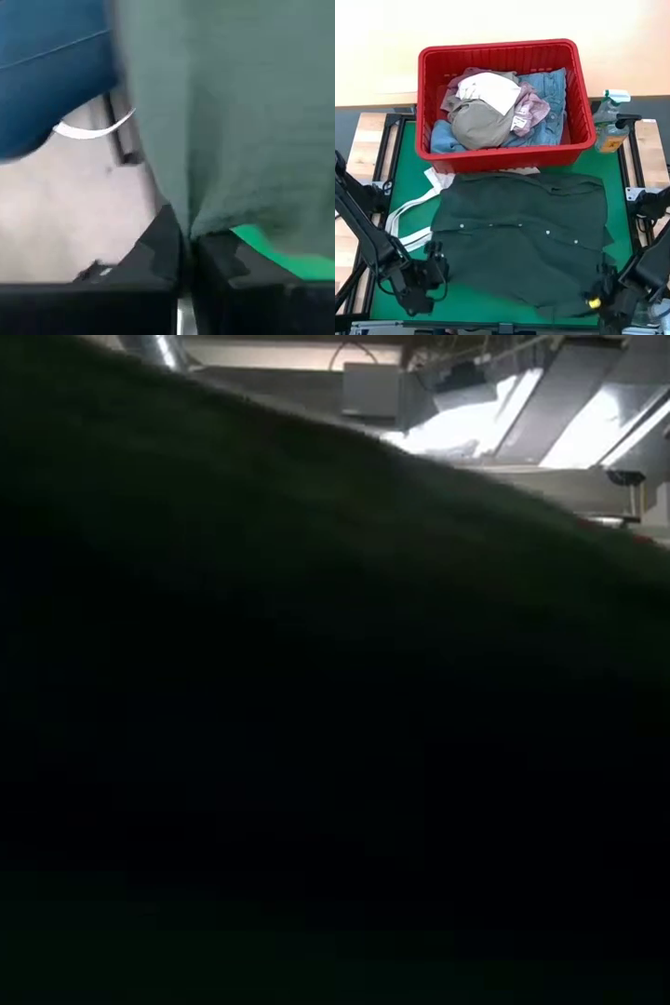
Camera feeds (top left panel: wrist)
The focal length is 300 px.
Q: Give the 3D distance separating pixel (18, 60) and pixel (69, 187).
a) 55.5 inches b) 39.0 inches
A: b
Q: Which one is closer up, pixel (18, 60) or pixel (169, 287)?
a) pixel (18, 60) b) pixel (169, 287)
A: b
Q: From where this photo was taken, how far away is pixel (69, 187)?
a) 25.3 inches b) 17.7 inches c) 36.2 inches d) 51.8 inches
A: d
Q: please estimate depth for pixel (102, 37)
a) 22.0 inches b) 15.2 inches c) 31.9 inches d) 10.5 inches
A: b
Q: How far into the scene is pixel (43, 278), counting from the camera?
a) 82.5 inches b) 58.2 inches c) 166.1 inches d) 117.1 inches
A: b
